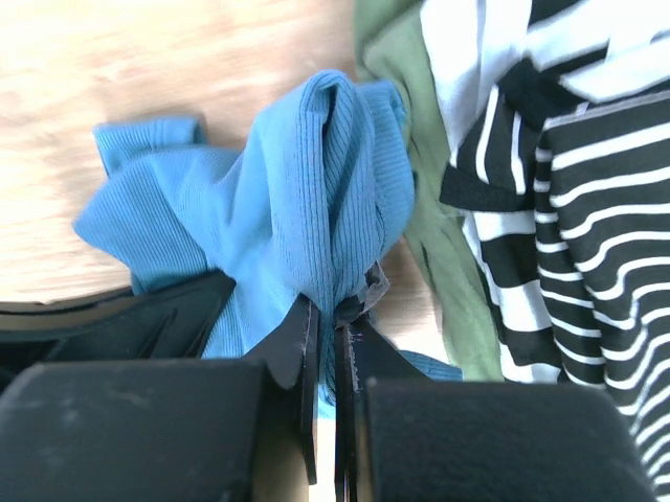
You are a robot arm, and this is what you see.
> Which is further into the scene, pixel (516, 110) or pixel (385, 214)?
Pixel (385, 214)
> Which is further into the scene, pixel (626, 141) or pixel (314, 271)?
Pixel (314, 271)
> Which is further into the scene, pixel (195, 388) or pixel (379, 354)?
Pixel (379, 354)
> For this image, determine the depth of pixel (586, 78). Round it.
0.12 metres
